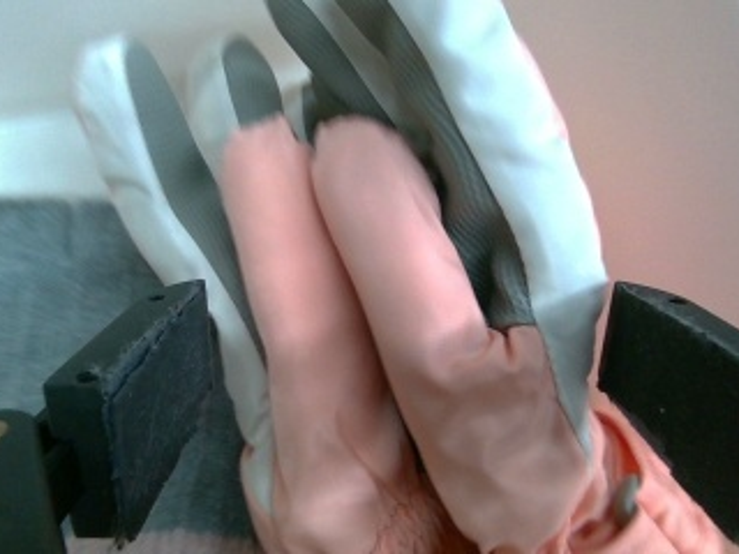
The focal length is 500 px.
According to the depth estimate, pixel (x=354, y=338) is 9 centimeters from the camera.
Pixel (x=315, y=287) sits 9 centimeters from the camera.
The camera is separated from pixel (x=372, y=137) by 9 centimeters.
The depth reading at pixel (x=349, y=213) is 9 centimeters.
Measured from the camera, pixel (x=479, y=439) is 9 centimeters away.
